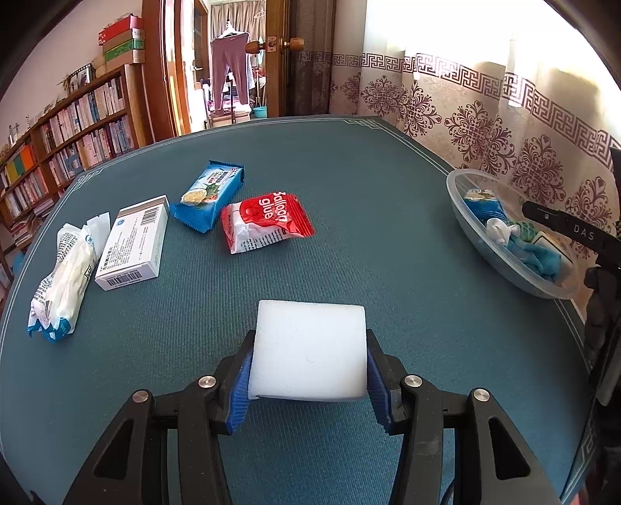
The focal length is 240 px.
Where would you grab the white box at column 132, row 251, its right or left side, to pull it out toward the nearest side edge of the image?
Left.
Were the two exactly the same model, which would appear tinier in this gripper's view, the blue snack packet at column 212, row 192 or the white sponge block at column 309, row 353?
The blue snack packet.
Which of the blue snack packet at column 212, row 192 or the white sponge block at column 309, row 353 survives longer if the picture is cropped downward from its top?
The white sponge block.
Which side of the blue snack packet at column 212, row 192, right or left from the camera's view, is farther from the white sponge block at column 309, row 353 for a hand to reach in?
Left.
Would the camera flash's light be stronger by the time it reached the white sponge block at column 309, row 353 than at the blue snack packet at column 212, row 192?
Yes.
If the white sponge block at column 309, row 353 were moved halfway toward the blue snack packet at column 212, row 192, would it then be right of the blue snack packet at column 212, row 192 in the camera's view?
Yes.
